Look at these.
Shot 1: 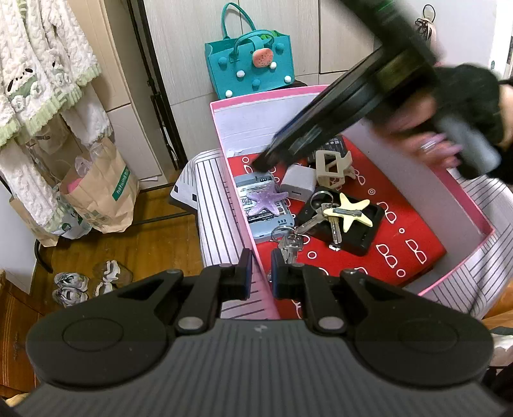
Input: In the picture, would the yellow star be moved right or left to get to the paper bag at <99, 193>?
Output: left
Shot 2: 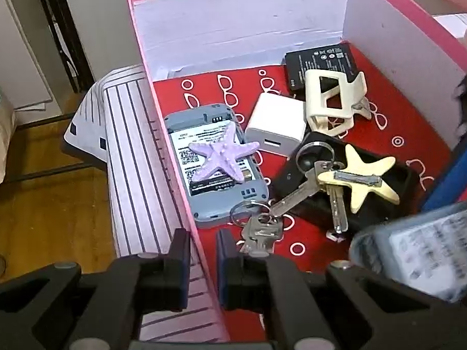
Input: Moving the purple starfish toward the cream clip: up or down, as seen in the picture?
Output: up
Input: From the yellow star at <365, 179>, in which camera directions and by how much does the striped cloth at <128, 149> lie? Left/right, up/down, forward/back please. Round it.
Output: left: 16 centimeters, up: 2 centimeters, forward: 10 centimeters
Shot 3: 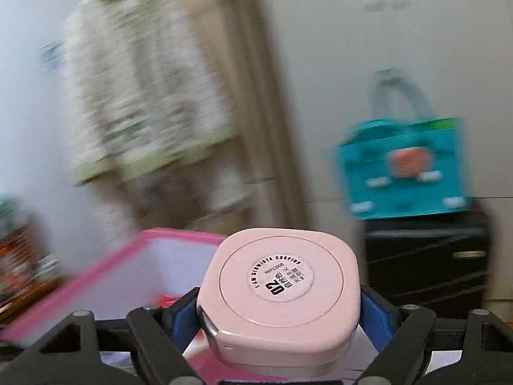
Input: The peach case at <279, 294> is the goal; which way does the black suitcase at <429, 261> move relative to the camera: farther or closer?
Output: closer
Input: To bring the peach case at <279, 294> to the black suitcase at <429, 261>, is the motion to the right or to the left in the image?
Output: right
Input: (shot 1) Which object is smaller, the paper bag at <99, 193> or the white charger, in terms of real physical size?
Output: the white charger
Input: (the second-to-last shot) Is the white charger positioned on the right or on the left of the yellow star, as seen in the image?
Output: left
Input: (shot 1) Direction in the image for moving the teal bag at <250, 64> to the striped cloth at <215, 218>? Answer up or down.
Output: down
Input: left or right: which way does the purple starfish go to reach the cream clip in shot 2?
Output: right
